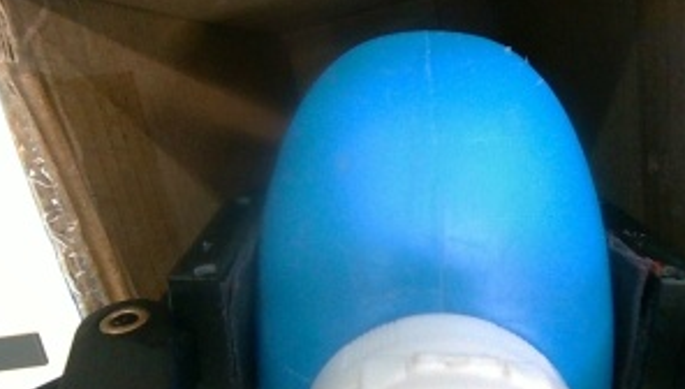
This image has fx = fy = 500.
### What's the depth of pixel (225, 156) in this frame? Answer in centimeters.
13.8 centimeters

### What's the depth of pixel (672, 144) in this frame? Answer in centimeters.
8.3 centimeters

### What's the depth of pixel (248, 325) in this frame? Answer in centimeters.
7.9 centimeters

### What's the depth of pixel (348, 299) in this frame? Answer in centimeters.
7.1 centimeters

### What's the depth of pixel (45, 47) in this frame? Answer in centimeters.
7.4 centimeters

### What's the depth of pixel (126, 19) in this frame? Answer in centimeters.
9.6 centimeters

